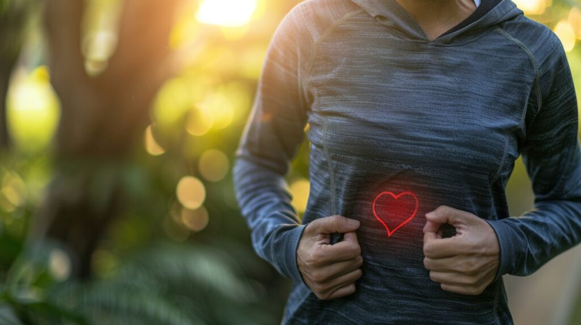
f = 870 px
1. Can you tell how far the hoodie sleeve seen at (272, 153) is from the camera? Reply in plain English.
Measured from the camera, the hoodie sleeve seen at (272, 153) is 49.4 inches away.
